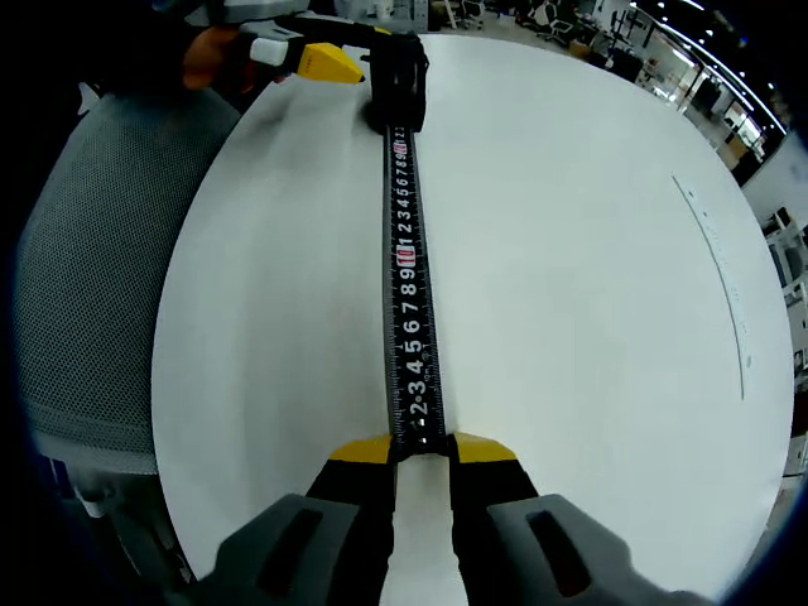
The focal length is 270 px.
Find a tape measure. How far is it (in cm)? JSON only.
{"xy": [413, 369], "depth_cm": 12.1}
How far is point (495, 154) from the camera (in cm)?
18.6
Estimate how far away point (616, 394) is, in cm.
12.7
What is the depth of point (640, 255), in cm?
15.6
